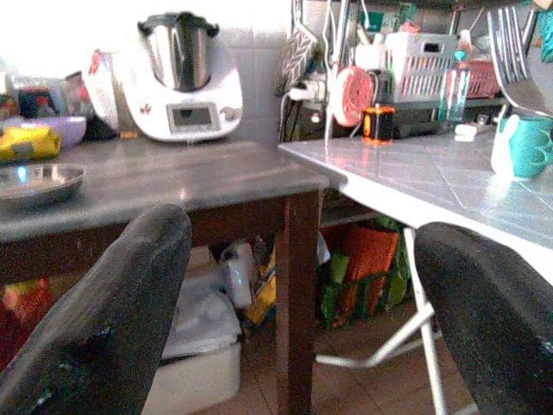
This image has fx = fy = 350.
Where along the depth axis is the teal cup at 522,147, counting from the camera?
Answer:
539 mm
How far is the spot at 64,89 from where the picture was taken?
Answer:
945 mm
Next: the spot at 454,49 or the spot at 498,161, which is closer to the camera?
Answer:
the spot at 498,161
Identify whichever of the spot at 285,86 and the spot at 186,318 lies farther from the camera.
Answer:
the spot at 285,86
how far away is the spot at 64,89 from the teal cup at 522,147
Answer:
1066 mm
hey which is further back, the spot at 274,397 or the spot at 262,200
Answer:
the spot at 274,397
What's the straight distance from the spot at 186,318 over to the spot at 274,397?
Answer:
355 mm
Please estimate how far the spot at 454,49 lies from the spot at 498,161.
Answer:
619 mm
